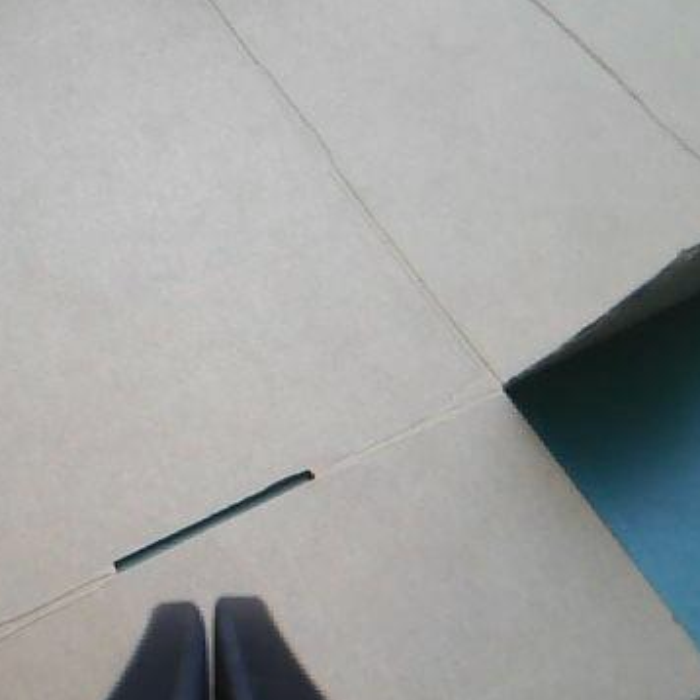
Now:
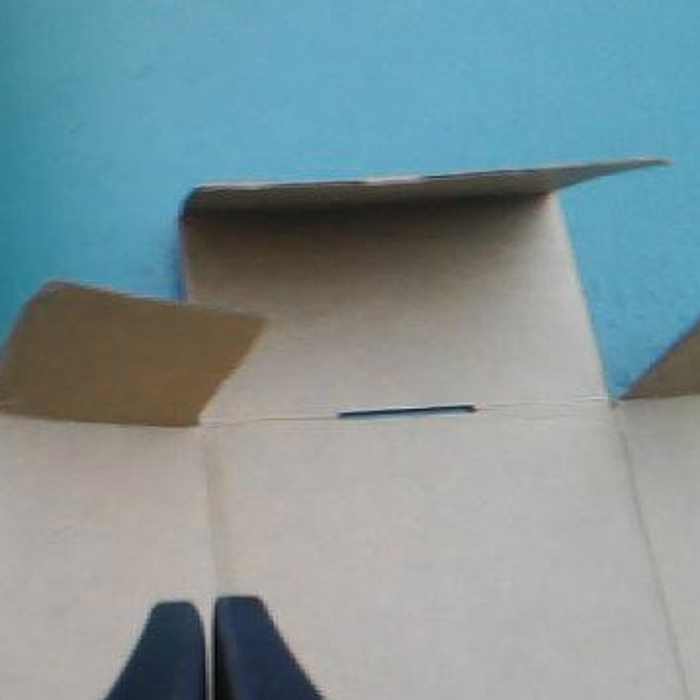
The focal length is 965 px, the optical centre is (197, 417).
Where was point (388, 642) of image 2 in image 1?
out of view
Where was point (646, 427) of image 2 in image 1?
out of view
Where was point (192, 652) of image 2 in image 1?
on the gripper
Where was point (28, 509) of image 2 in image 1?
out of view
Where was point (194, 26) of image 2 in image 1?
out of view
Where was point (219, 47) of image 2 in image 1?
out of view
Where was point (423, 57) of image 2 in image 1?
out of view
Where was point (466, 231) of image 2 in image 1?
out of view
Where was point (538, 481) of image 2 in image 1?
out of view
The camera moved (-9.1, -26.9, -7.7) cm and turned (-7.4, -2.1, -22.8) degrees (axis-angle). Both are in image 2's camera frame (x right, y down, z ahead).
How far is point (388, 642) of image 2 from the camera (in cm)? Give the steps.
Match in image 1: out of view, so can't triangulate
Depth by eye ≈ 37.1 cm
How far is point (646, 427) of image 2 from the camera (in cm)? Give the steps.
Match in image 1: out of view, so can't triangulate
Depth by eye ≈ 40.0 cm
